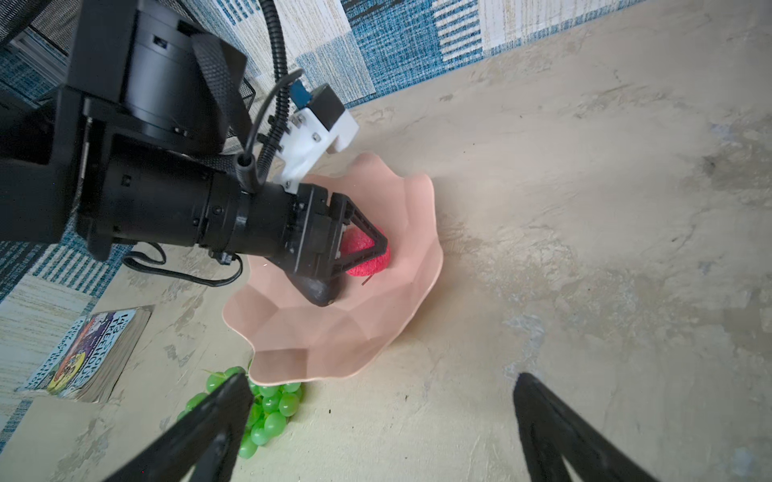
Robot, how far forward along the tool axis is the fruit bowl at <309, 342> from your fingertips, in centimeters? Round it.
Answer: 14 centimeters
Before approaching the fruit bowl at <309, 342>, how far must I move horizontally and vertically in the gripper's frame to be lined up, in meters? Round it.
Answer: left 0.07 meters, down 0.13 meters
